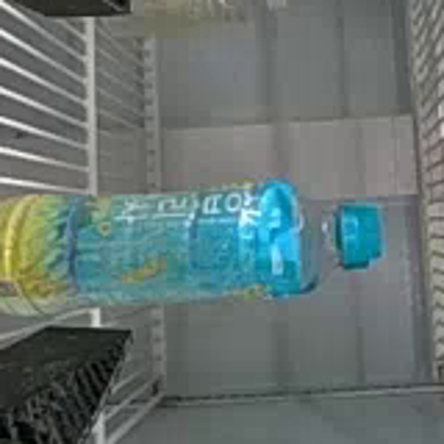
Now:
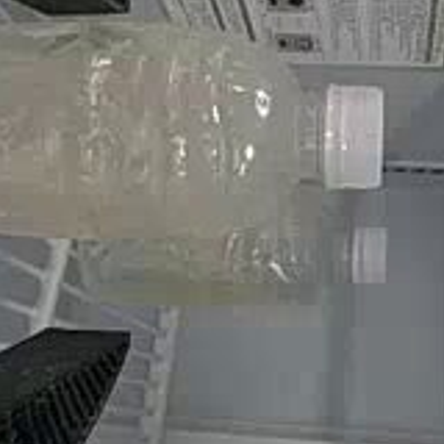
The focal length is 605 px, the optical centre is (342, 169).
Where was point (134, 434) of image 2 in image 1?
[142, 132]
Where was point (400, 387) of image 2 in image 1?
[311, 87]
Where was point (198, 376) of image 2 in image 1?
[177, 96]
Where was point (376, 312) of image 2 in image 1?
[290, 42]
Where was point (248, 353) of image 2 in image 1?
[208, 78]
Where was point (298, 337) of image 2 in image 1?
[240, 64]
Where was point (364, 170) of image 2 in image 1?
out of view
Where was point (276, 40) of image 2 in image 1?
out of view
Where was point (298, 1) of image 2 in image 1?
out of view
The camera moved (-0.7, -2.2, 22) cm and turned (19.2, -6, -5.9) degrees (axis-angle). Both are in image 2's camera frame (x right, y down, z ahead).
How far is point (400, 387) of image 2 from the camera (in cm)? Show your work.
In image 1: (311, 87)
Lens distortion: small
With the camera's turn undone = (311, 87) rotated by (-19.2, 6, 5.9) degrees = (373, 292)
Parallax in y = 292 − 387 = -95 px
Pixels from centre = 292 − 169 = 123 px
Depth = (focal length × move down − pixels from centre × move ahead) ÷ parallax = (605 × (-2.2) − 123 × 22) ÷ (-95) = (-1331 − 2706) ÷ (-95) = -4037 ÷ (-95) = 42.5 cm
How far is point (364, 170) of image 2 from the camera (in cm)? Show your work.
In image 1: out of view, so can't triangulate
Depth ≈ 17.1 cm
